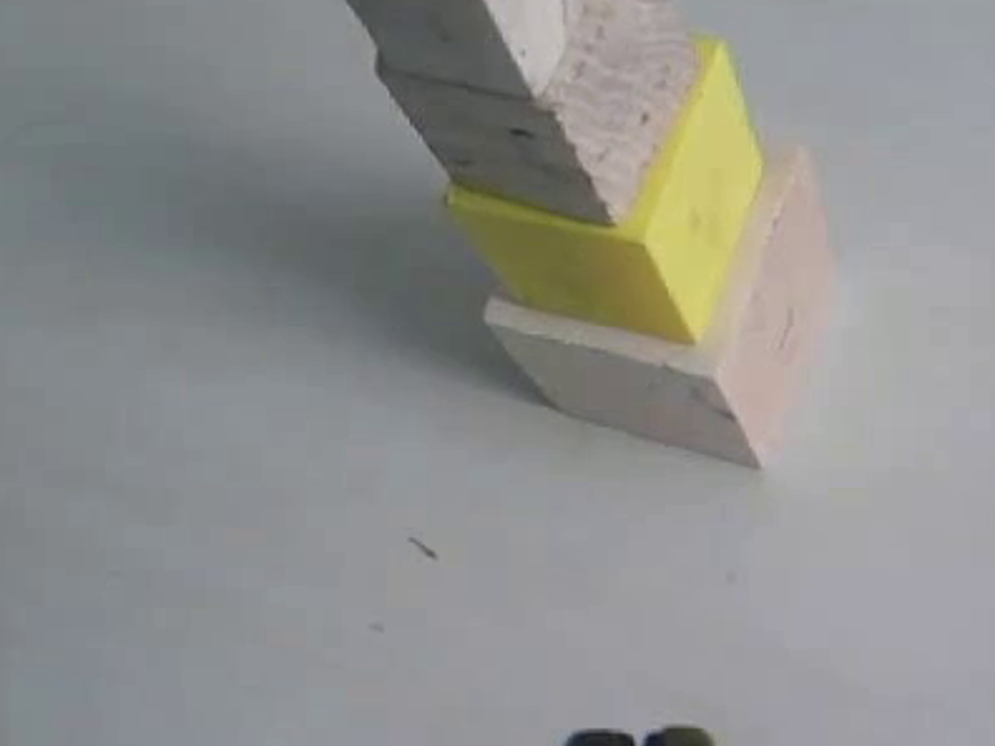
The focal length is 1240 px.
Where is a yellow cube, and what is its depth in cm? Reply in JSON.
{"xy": [647, 275], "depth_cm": 32.0}
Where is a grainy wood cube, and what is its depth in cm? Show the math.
Location: (569, 151)
Edges: (445, 169), (686, 35)
Apparent span = √((686 - 445)² + (169 - 35)²) = 276 px
Actual span ≈ 6.7 cm
Depth = focal length × actual span / apparent span = 1240 × 6.7 / 276 = 30.1 cm
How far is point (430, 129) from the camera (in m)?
0.295
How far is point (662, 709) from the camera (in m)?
0.407
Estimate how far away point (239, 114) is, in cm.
54.6
